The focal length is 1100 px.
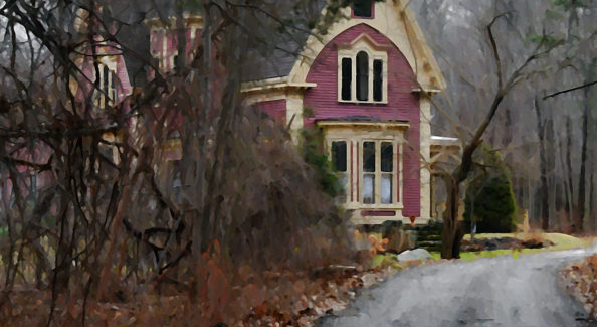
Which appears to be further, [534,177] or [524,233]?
[534,177]

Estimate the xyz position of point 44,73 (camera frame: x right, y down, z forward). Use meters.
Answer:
(-2.81, -0.99, 12.38)

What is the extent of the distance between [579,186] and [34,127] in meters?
44.1

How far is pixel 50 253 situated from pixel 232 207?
14.7 feet

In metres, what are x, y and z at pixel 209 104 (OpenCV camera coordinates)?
(-1.45, -0.97, 18.08)

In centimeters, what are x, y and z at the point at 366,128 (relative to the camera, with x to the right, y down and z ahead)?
(212, -110, 3415)

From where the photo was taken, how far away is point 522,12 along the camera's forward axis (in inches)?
2241

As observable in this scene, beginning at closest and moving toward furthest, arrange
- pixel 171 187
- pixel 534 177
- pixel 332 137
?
1. pixel 171 187
2. pixel 332 137
3. pixel 534 177

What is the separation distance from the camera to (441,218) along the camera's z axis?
3741 cm

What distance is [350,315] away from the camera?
16.8 m

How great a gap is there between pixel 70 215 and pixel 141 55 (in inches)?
218

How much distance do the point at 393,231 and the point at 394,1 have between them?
291 inches

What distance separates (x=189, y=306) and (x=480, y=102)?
37260 mm

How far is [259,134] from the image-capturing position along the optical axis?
22281 mm

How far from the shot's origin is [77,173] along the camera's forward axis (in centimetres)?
1127

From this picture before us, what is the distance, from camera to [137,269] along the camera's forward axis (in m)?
14.5

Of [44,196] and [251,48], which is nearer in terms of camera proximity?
[44,196]

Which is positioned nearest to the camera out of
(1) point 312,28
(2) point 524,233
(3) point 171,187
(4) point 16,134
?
(4) point 16,134

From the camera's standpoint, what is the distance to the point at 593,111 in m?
56.7

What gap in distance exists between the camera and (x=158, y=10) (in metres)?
11.6

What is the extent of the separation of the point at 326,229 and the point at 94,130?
14005mm

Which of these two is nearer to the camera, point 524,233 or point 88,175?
point 88,175

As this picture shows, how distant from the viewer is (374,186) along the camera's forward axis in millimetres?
34444
